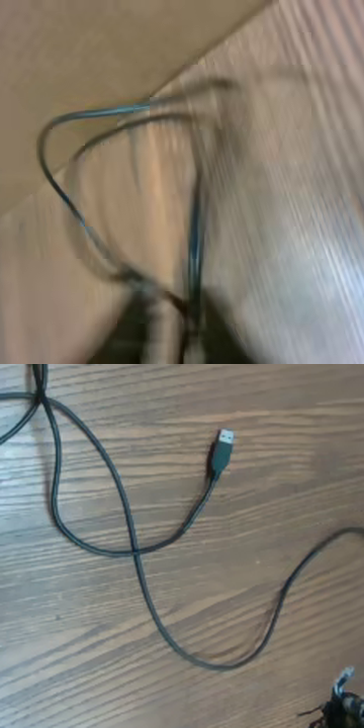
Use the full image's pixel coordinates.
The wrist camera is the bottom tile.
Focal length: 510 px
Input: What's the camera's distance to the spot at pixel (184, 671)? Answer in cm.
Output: Roughly 47 cm.
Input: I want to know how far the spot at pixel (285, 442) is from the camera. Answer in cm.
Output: Roughly 51 cm.
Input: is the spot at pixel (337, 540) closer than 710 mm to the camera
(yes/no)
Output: Yes.
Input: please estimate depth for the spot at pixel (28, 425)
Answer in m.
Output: Roughly 0.39 m.
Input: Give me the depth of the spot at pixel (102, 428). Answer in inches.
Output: Roughly 16 in.
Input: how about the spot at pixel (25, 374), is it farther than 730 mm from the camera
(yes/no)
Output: No.
